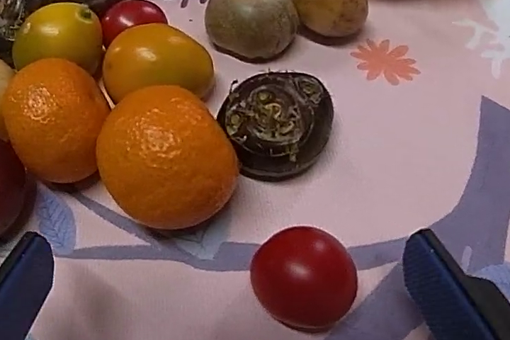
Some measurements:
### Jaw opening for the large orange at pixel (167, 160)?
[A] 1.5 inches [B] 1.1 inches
A

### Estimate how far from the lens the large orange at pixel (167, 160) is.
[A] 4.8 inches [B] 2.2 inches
A

